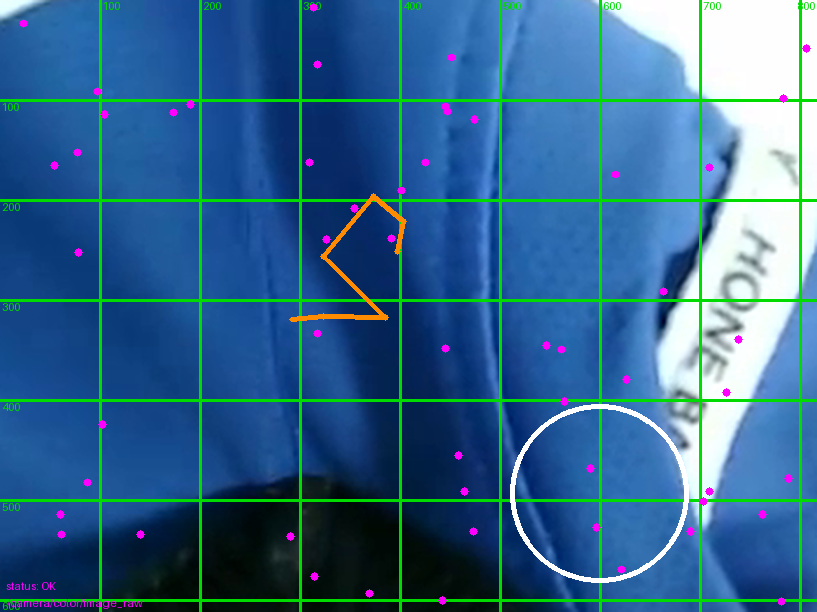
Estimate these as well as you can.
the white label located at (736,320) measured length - 0.033 m
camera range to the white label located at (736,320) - 0.114 m
